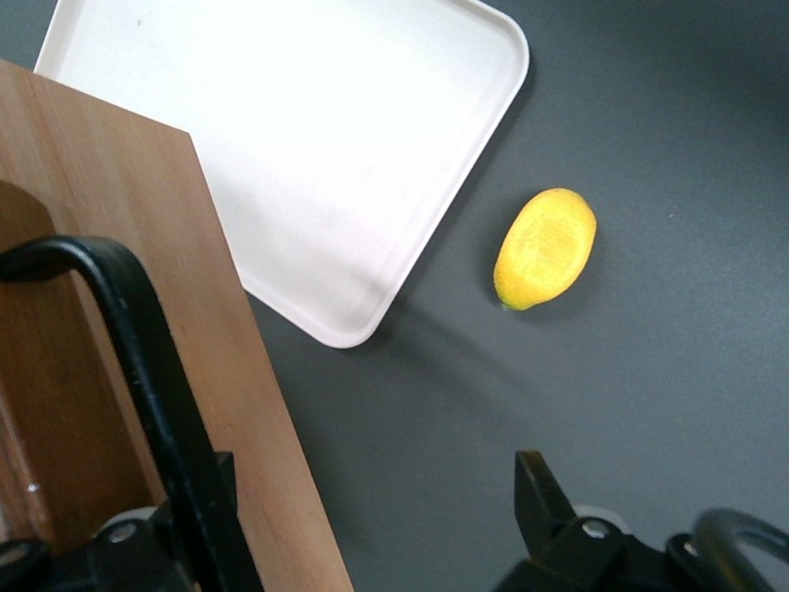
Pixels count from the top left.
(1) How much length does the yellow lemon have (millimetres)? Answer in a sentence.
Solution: In the real world, the longest dimension of the yellow lemon is about 83 millimetres.
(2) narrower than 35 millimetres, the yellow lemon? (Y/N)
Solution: N
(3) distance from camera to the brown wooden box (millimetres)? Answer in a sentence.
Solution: From the lens, the brown wooden box is about 120 millimetres away.
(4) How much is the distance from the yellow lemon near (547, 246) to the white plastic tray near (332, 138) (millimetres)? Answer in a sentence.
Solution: The actual distance between the yellow lemon near (547, 246) and the white plastic tray near (332, 138) is close to 182 millimetres.
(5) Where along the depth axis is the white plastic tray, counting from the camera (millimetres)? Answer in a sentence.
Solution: In this image, the depth of the white plastic tray is roughly 364 millimetres.
